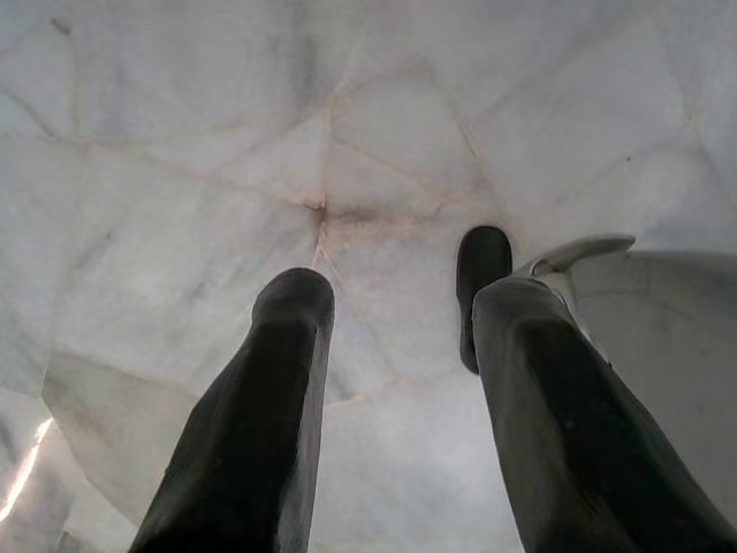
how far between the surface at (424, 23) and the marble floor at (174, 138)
363 mm.
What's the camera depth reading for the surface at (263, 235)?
632 mm.
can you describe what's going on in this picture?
two dark gripper fingers reach down over a pale, shiny stone floor with veins and irregular seams. near the right finger there's a dark rounded piece and a curved grey one beside a larger pale grey shape. a bright streak of light shows at the lower left.
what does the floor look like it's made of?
it looks like irregular pieces of polished marble or similar stone.
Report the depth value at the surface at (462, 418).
622 mm.
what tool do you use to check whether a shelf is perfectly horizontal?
a spirit level
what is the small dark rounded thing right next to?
it's next to the tip of the right gripper finger.
